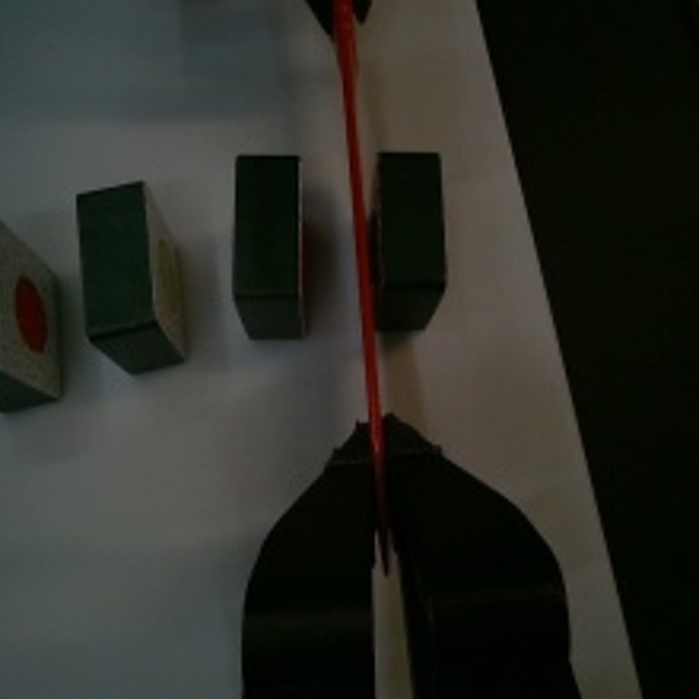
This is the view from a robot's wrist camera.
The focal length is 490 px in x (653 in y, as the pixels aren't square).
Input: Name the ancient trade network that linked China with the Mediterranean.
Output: The Silk Road
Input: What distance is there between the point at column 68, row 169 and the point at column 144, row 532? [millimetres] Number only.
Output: 106
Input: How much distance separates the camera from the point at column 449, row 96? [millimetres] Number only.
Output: 201
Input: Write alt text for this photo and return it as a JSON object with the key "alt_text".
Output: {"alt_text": "Black gripper jaws holding a thin red strip between dark green blocks lined up on a pale surface"}
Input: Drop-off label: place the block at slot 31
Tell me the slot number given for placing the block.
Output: Slot 31
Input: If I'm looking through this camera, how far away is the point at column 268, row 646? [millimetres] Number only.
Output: 70
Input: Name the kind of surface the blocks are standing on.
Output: A flat, pale surface
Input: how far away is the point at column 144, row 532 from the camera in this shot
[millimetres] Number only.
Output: 169
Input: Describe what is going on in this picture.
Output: Black gripper jaws hold a thin red strip that stretches up the picture and passes between two dark green blocks. More blocks stand in a row to the left, some showing pale speckled faces with coloured markings. Everything is over a pale surface with a dark area along the right side, and the lighting is dim.
